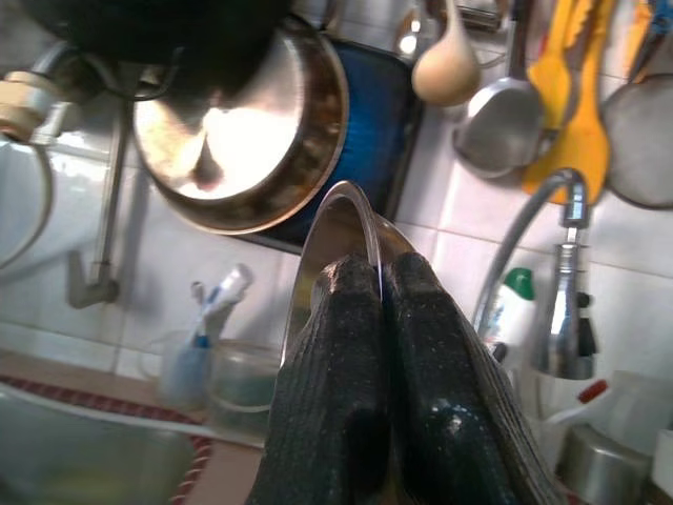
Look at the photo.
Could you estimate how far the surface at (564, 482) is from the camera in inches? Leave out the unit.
20.1
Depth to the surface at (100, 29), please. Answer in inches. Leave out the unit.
15.5
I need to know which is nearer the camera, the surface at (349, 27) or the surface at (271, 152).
surface at (271, 152)
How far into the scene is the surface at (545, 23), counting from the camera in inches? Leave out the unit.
20.1
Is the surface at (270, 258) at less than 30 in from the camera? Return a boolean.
true
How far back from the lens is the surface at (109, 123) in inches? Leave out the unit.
21.6
